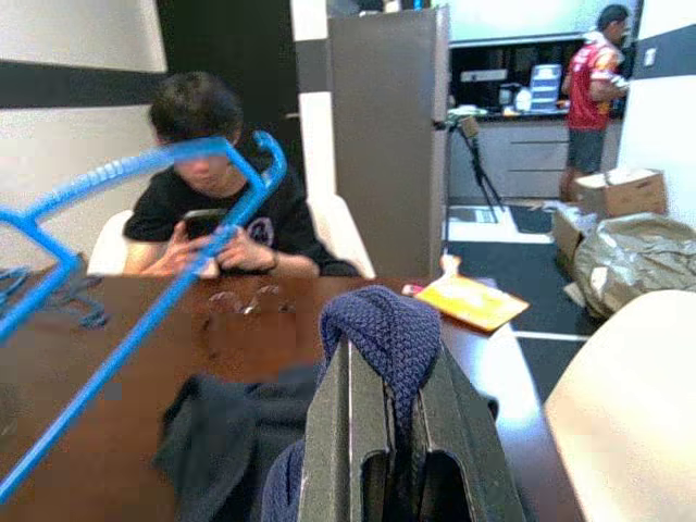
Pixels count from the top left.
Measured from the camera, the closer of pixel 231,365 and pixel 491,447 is pixel 491,447.
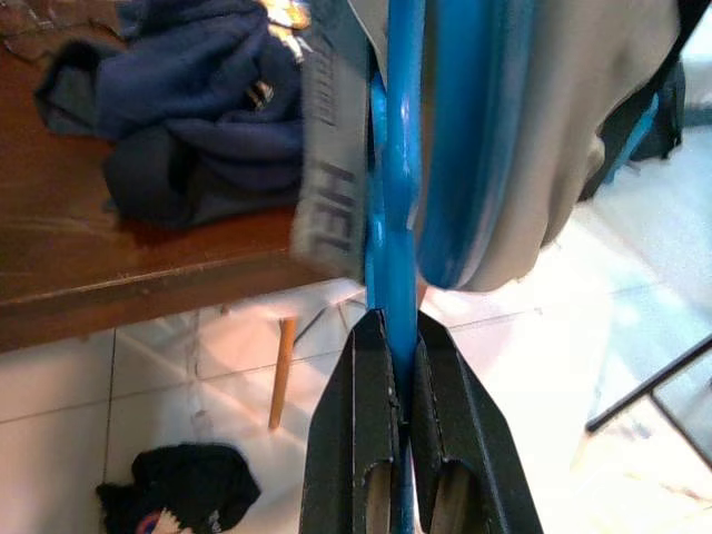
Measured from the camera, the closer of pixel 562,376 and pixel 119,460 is pixel 119,460.
